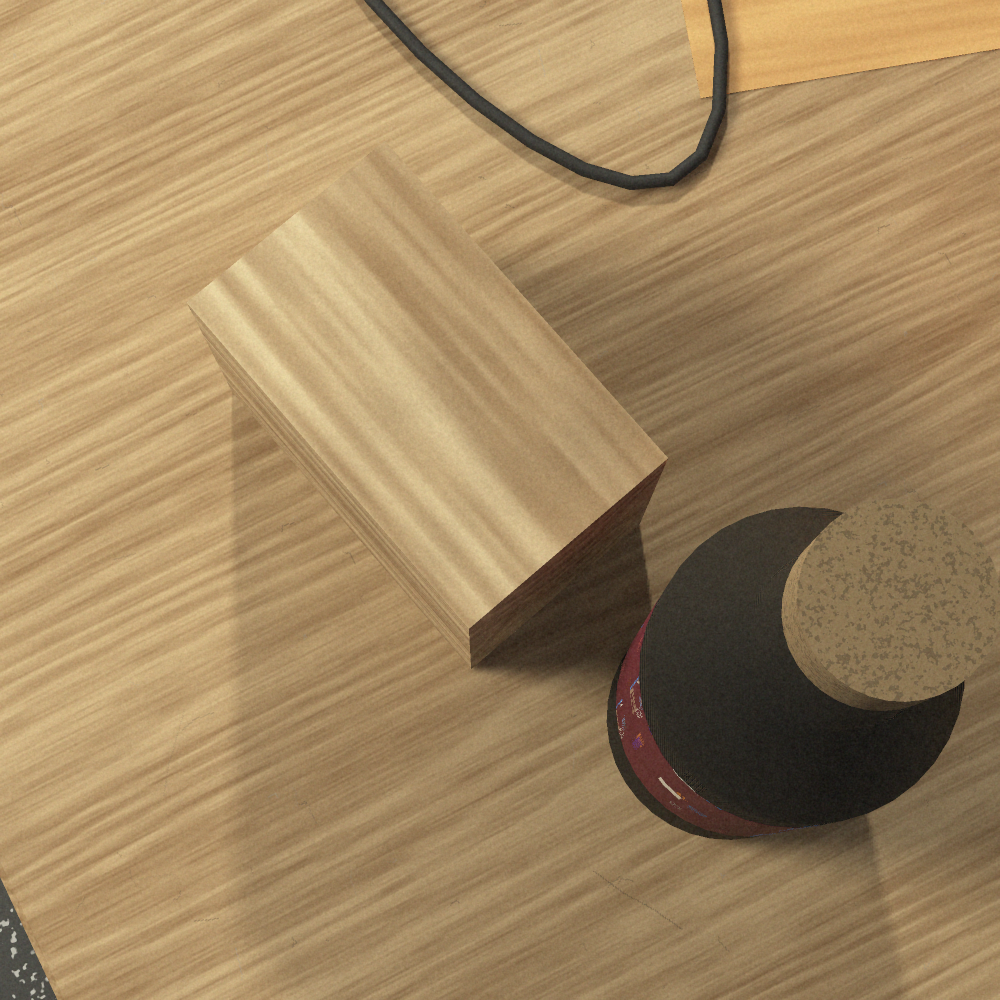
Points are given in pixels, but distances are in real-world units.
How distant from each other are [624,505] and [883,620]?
0.170 m

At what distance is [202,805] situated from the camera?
541mm

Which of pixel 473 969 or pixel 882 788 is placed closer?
pixel 882 788

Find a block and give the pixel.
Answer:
[428,403]

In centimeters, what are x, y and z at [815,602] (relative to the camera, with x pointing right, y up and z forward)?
(4.6, -1.5, 31.8)

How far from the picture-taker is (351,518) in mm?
522

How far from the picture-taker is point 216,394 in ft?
1.835

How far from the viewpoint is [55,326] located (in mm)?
562

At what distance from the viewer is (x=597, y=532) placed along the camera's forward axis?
491mm

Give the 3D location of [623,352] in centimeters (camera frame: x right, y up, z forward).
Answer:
(3.2, 3.8, 56.2)

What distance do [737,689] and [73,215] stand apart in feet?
0.874

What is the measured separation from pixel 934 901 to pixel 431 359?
0.190m

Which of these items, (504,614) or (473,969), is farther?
(473,969)

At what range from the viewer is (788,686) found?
0.351 metres

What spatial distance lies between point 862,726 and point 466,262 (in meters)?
0.162

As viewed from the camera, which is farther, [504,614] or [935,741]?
[504,614]

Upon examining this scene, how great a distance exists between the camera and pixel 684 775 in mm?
420

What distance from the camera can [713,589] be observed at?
0.391m
